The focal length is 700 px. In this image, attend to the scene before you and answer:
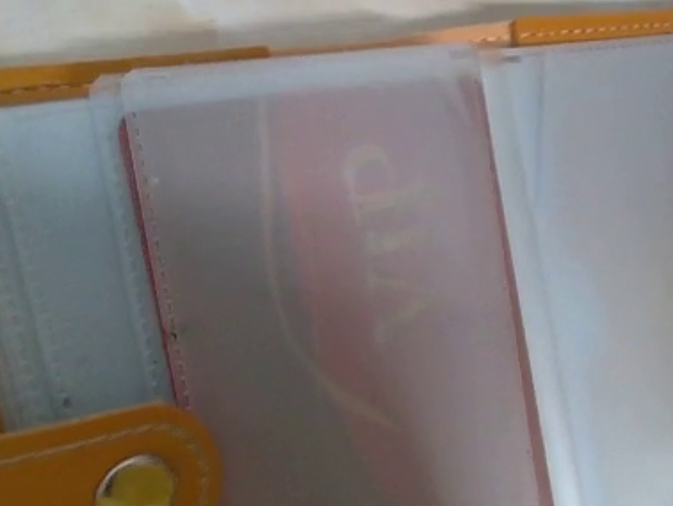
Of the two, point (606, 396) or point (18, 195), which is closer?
point (18, 195)

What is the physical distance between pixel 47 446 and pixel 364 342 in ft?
0.142

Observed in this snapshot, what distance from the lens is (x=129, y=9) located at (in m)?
0.107

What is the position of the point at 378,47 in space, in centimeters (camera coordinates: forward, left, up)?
(11.9, -0.7, 3.4)

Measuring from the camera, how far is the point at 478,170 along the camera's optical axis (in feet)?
0.363

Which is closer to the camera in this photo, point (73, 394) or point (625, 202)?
point (73, 394)

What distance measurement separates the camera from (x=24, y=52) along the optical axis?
101mm

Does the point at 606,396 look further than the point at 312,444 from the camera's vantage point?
Yes

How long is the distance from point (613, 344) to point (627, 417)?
0.56 inches

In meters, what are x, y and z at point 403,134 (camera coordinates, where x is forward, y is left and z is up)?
(0.106, -0.010, 0.018)

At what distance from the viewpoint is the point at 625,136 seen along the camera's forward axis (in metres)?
0.128

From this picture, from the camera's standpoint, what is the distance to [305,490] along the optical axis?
0.313ft

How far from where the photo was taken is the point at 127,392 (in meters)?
0.090

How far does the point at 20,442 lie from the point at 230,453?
1.03 inches

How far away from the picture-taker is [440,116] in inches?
4.27

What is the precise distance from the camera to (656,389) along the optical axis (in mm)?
130

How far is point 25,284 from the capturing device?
0.292 feet

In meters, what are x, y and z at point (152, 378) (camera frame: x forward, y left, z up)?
(0.091, 0.024, -0.016)

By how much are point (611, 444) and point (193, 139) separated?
8.9 cm

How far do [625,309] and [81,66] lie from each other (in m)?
0.099
